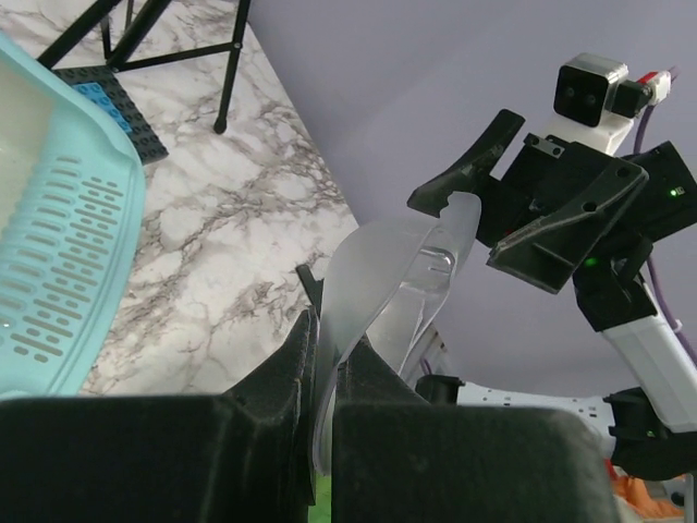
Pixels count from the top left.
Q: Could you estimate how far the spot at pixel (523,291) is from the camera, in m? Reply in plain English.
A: The z-distance from the camera to the spot at pixel (523,291) is 0.816 m.
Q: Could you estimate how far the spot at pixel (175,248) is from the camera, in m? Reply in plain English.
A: The z-distance from the camera to the spot at pixel (175,248) is 0.519 m.
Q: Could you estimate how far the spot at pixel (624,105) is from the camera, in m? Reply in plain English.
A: The z-distance from the camera to the spot at pixel (624,105) is 0.301 m.
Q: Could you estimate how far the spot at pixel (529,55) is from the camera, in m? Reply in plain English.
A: The z-distance from the camera to the spot at pixel (529,55) is 0.678 m.
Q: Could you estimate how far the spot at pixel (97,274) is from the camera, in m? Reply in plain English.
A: The z-distance from the camera to the spot at pixel (97,274) is 0.330 m.
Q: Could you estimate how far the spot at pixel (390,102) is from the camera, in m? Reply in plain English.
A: The z-distance from the camera to the spot at pixel (390,102) is 0.804 m.
